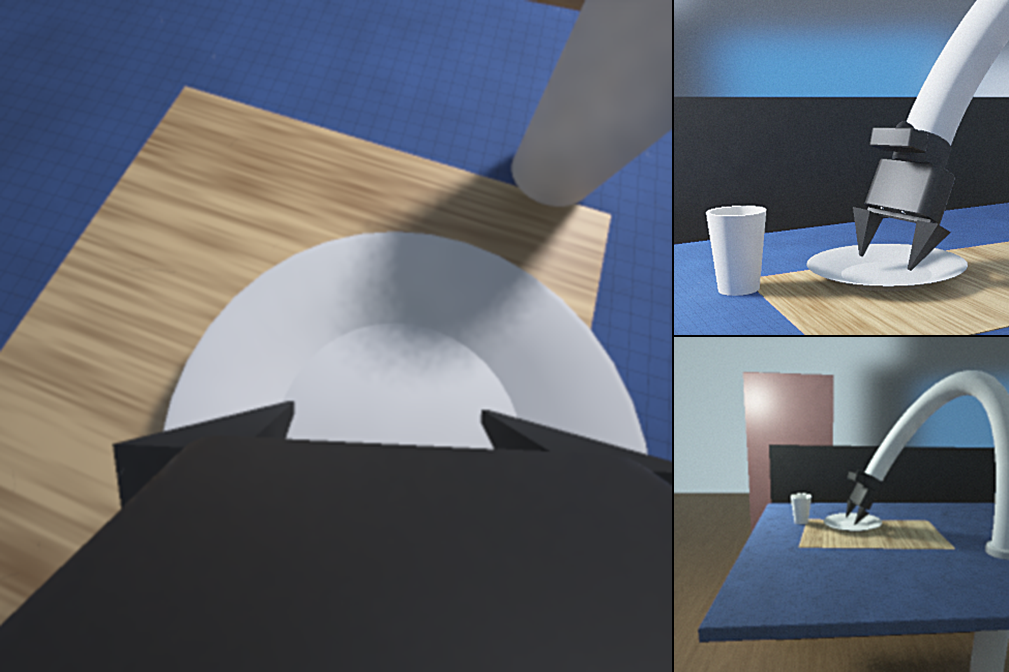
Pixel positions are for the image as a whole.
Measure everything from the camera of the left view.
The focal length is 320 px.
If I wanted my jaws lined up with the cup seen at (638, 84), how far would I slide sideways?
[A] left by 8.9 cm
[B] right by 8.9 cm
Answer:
[B] right by 8.9 cm
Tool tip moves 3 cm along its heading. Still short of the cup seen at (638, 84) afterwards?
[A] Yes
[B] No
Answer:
[B] No
